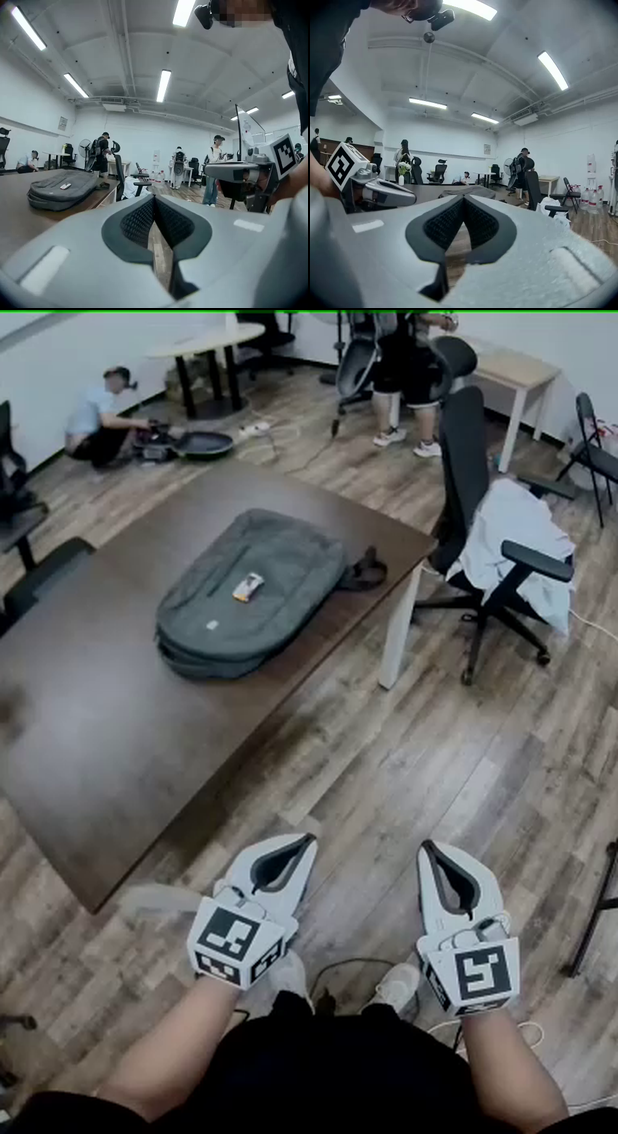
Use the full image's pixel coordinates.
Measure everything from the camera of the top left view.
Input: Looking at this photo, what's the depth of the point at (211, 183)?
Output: 1.73 m
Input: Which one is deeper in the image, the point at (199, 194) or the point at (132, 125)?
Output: The point at (132, 125)
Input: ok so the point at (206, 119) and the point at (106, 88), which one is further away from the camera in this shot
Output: The point at (206, 119)
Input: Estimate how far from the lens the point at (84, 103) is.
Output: 3.35 m
